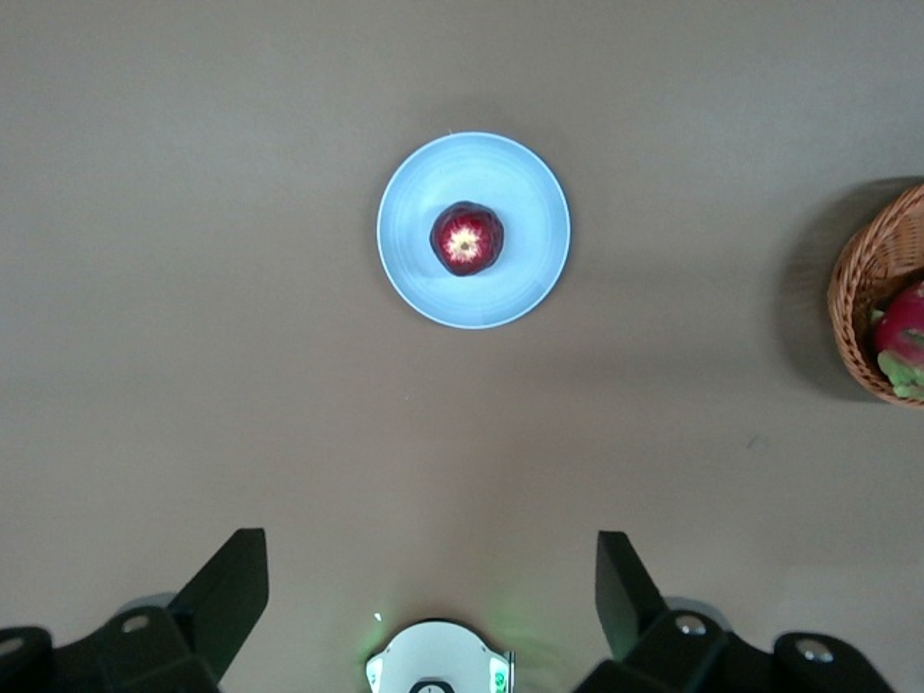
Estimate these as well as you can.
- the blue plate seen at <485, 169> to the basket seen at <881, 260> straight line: 42.1cm
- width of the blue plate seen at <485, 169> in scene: 19.9cm
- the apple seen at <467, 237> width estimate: 6.8cm
